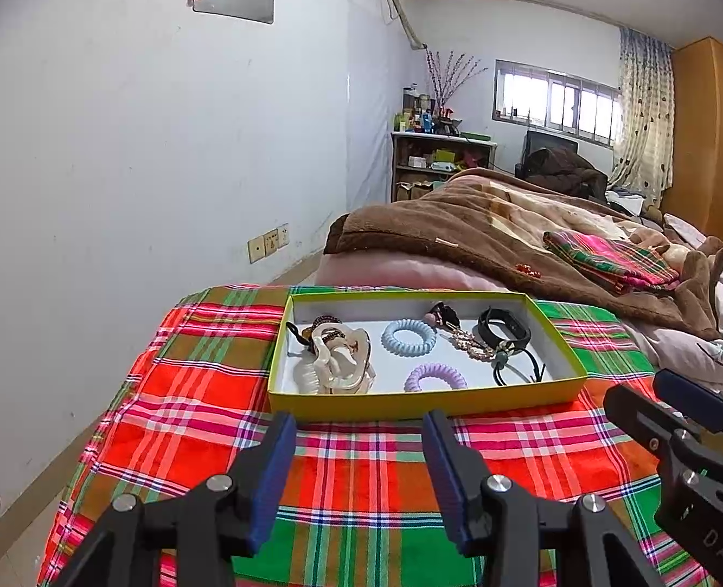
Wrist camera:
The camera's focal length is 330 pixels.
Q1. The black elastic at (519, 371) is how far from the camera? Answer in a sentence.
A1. Looking through the camera, the black elastic at (519, 371) is about 11.6 inches away.

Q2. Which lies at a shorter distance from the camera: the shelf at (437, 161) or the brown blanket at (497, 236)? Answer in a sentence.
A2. In the comparison between the shelf at (437, 161) and the brown blanket at (497, 236), the closer to the camera is the brown blanket.

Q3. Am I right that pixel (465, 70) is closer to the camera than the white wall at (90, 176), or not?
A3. no

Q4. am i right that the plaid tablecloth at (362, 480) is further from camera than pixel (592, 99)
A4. no

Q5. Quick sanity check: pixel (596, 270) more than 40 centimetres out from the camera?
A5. yes

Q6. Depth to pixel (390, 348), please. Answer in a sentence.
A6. In this image, the depth of pixel (390, 348) is roughly 12.8 inches.

